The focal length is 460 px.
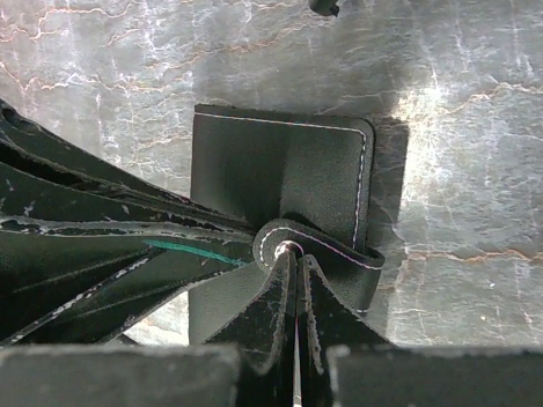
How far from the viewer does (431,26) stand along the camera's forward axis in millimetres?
137

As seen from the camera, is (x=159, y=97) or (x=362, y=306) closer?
(x=362, y=306)

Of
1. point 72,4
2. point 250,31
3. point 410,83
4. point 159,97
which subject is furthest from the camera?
point 72,4

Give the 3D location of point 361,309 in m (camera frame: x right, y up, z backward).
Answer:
(0.030, -0.036, -0.151)

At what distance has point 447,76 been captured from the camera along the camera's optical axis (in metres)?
0.137

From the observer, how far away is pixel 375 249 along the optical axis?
15.9cm

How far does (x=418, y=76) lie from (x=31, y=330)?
13.4 cm

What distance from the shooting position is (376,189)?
0.509 ft

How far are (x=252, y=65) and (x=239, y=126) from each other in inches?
1.12

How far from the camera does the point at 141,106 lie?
211 millimetres

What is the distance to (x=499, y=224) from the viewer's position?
0.135 m

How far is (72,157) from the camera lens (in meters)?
0.124

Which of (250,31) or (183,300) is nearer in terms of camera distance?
(250,31)

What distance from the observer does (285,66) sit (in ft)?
0.548

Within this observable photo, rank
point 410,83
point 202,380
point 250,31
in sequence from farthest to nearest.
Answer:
point 250,31 > point 410,83 > point 202,380

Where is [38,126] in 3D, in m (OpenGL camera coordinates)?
(-0.061, 0.020, -0.123)

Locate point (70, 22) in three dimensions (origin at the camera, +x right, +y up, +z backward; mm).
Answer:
(-98, 88, -228)

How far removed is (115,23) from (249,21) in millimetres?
75

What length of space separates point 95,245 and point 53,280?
1.7 cm

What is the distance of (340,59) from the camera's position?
155 millimetres

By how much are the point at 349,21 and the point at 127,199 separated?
0.092m

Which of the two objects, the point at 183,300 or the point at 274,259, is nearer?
the point at 274,259

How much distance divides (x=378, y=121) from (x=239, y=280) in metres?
0.078
